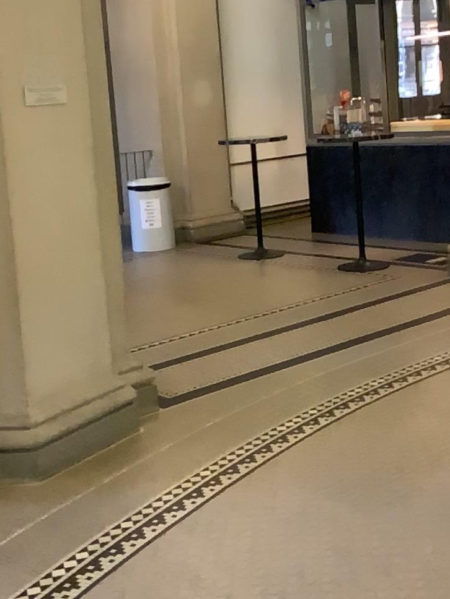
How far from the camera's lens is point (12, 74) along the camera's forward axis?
160 inches

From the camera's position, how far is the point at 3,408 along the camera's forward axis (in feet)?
14.0

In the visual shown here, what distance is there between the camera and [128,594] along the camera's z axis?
3214 millimetres

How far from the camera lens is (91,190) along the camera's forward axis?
177 inches

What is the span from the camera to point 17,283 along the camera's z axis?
13.7 feet

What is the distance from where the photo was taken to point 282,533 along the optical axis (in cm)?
353

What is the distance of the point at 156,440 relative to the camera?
452 centimetres
